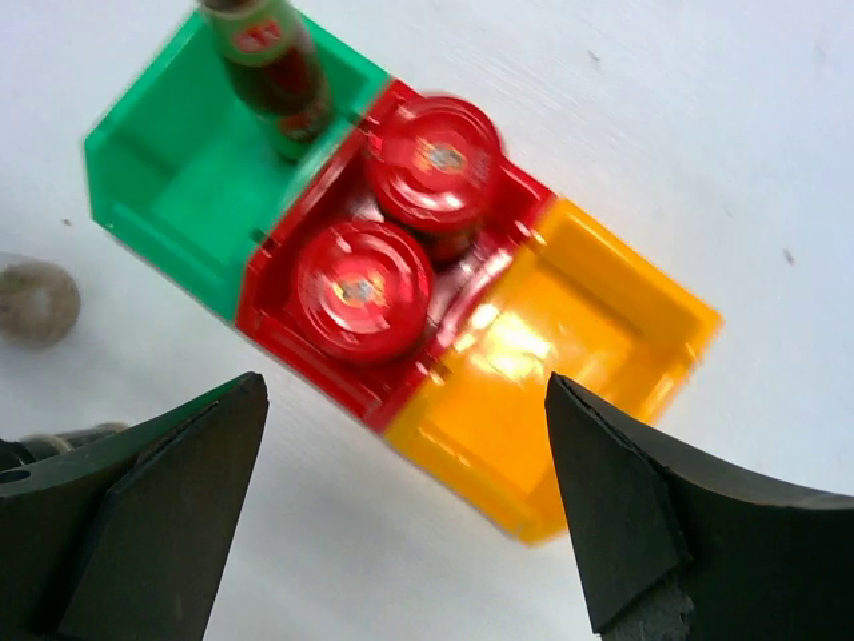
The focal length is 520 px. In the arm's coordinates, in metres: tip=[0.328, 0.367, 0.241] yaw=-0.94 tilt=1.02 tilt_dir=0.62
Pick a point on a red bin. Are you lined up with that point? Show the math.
Red bin: at (350, 385)
Spot straight below the gripper: (415, 391)
Error right in the picture ≈ -0.041 m
Error up in the picture ≈ 0.005 m
Picture right, in the arm's axes = (cos(yaw), sin(yaw)) = (cos(-0.94), sin(-0.94)) = (0.590, -0.808)
Picture up, in the arm's axes = (-sin(yaw), cos(yaw)) = (0.808, 0.590)
Move = error right × picture right + error up × picture up = -0.041 × (0.590, -0.808) + 0.005 × (0.808, 0.590) = (-0.020, 0.036) m
Goal = tip + move = (0.328, 0.367) + (-0.020, 0.036) = (0.308, 0.403) m
Length of the move = √((-0.020)² + 0.036²) = 0.041 m
Lined up (within 0.02 m)? 0.041 ≥ 0.02, so no
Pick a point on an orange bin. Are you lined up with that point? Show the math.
Orange bin: at (561, 335)
Spot straight below the gripper: (415, 391)
Error right in the picture ≈ 0.102 m
Error up in the picture ≈ 0.040 m
Picture right, in the arm's axes = (cos(yaw), sin(yaw)) = (cos(-0.94), sin(-0.94)) = (0.590, -0.808)
Picture up, in the arm's axes = (-sin(yaw), cos(yaw)) = (0.808, 0.590)
Move = error right × picture right + error up × picture up = 0.102 × (0.590, -0.808) + 0.040 × (0.808, 0.590) = (0.092, -0.059) m
Goal = tip + move = (0.328, 0.367) + (0.092, -0.059) = (0.420, 0.308) m
Length of the move = √(0.092² + (-0.059)²) = 0.109 m
Lined up (within 0.02 m)? 0.109 ≥ 0.02, so no
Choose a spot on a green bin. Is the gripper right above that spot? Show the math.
Green bin: at (180, 187)
Spot straight below the gripper: (415, 391)
Error right in the picture ≈ -0.172 m
Error up in the picture ≈ 0.146 m
Picture right, in the arm's axes = (cos(yaw), sin(yaw)) = (cos(-0.94), sin(-0.94)) = (0.590, -0.808)
Picture up, in the arm's axes = (-sin(yaw), cos(yaw)) = (0.808, 0.590)
Move = error right × picture right + error up × picture up = -0.172 × (0.590, -0.808) + 0.146 × (0.808, 0.590) = (0.016, 0.225) m
Goal = tip + move = (0.328, 0.367) + (0.016, 0.225) = (0.344, 0.592) m
Length of the move = √(0.016² + 0.225²) = 0.226 m
Lined up (within 0.02 m)? 0.226 ≥ 0.02, so no
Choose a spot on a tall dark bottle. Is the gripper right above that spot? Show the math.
Tall dark bottle: at (274, 68)
Spot straight below the gripper: (415, 391)
Error right in the picture ≈ -0.071 m
Error up in the picture ≈ 0.159 m
Picture right, in the arm's axes = (cos(yaw), sin(yaw)) = (cos(-0.94), sin(-0.94)) = (0.590, -0.808)
Picture up, in the arm's axes = (-sin(yaw), cos(yaw)) = (0.808, 0.590)
Move = error right × picture right + error up × picture up = -0.071 × (0.590, -0.808) + 0.159 × (0.808, 0.590) = (0.087, 0.151) m
Goal = tip + move = (0.328, 0.367) + (0.087, 0.151) = (0.415, 0.518) m
Length of the move = √(0.087² + 0.151²) = 0.174 m
Lined up (within 0.02 m)? 0.174 ≥ 0.02, so no
